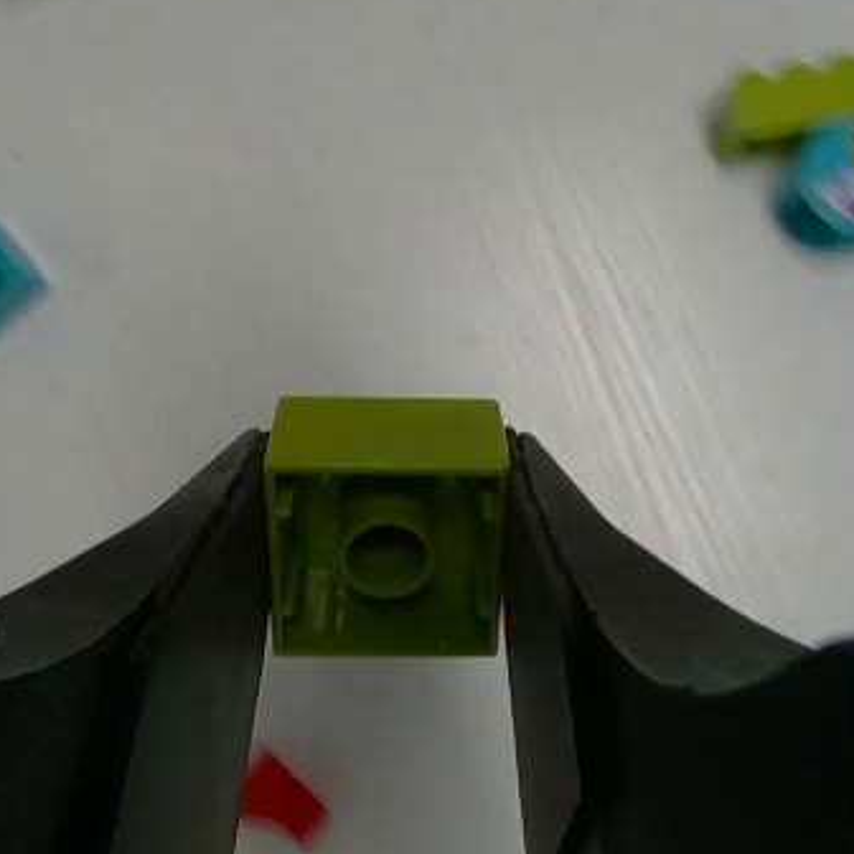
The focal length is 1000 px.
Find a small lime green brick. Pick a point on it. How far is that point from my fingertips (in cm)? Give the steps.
Where the fingertips would meet: at (393, 456), depth ≈ 14.9 cm
Small lime green brick: at (379, 484), depth ≈ 13.6 cm
Ahead = object depth - fingertip depth = 13.6 - 14.9 = -1.3 cm
Right of the fingertips ≈ -0.1 cm
Down from the fingertips ≈ 0.2 cm
Total distance = sqrt(ahead^2 + right^2 + down^2) = sqrt((-1.3)^2 + (-0.1)^2 + 0.2^2) = 1.3 cm
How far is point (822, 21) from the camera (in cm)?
36.1
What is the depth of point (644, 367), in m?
0.349
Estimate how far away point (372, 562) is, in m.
0.139
